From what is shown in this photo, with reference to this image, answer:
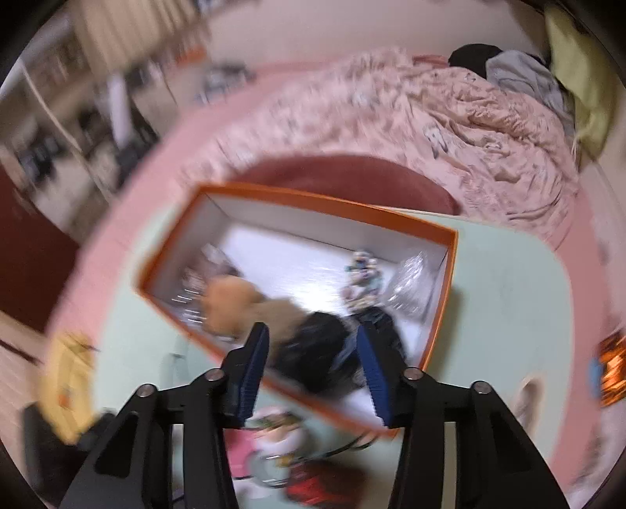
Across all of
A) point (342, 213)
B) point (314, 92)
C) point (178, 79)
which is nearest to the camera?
point (342, 213)

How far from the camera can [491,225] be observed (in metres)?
0.207

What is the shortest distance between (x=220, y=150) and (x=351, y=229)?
555mm

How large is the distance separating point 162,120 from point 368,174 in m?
1.422

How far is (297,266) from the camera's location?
9.73 inches

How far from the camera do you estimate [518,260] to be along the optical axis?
184 mm

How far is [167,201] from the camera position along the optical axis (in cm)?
65.2

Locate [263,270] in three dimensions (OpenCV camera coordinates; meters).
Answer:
(-0.053, 0.003, 0.254)

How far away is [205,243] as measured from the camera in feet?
0.846

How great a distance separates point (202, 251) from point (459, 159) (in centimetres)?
47.7

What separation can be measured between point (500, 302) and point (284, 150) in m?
0.546

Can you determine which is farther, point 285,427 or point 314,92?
point 314,92

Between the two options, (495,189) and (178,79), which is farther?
(178,79)

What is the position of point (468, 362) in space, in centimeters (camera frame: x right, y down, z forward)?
(13.3, 8.1, 16.5)

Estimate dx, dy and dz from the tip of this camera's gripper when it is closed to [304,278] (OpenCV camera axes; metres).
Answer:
(-0.009, -0.026, 0.110)

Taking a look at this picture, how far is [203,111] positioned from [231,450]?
52.77 inches

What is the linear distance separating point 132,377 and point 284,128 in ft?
2.104

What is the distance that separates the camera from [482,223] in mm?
210

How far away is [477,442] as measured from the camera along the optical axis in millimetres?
43

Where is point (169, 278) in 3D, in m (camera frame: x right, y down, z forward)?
(-0.151, 0.011, 0.224)

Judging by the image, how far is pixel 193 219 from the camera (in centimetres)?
24.0

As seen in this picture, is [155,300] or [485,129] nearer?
[155,300]

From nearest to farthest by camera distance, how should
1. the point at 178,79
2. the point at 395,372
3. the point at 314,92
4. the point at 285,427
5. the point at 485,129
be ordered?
1. the point at 395,372
2. the point at 285,427
3. the point at 485,129
4. the point at 314,92
5. the point at 178,79

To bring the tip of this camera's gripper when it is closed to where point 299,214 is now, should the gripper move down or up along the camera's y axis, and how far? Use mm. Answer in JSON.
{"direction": "up", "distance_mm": 85}

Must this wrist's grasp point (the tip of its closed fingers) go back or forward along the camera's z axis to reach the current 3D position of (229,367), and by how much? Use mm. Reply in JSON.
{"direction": "back", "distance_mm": 47}

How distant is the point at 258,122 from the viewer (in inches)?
23.90

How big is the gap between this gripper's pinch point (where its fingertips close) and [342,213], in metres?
0.104
